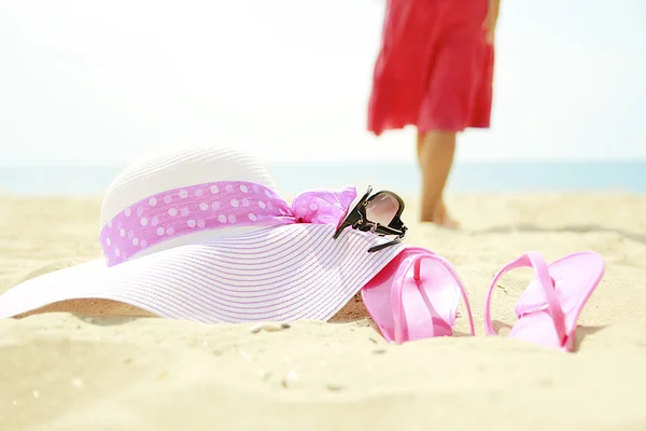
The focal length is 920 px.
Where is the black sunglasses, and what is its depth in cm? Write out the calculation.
Location: (377, 217)
Endpoints: (341, 221), (401, 216)
Span in pixels = √((401 - 341)² + (221 - 216)²) = 60 px
Real span ≈ 6.6 cm
Distance from the camera = focal length × real span / span in pixels = 920 × 6.6 / 60 = 101.2 cm
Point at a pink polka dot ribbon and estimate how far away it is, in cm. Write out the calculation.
Location: (213, 213)
Endpoints: (101, 231), (355, 194)
Span in pixels = √((355 - 101)² + (231 - 194)²) = 257 px
Real span ≈ 28.4 cm
Distance from the camera = focal length × real span / span in pixels = 920 × 28.4 / 257 = 101.7 cm
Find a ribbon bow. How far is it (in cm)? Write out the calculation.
Location: (322, 206)
Endpoints: (291, 212), (355, 196)
Span in pixels = √((355 - 291)² + (212 - 196)²) = 66 px
Real span ≈ 7.6 cm
Distance from the camera = focal length × real span / span in pixels = 920 × 7.6 / 66 = 105.9 cm
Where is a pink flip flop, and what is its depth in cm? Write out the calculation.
Location: (551, 297)
Endpoints: (487, 334), (598, 254)
Span in pixels = √((598 - 487)² + (334 - 254)²) = 137 px
Real span ≈ 13.1 cm
Distance from the camera = focal length × real span / span in pixels = 920 × 13.1 / 137 = 88.0 cm
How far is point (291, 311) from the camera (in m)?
0.935
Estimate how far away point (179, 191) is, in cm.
101.1
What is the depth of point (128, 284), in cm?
91.9
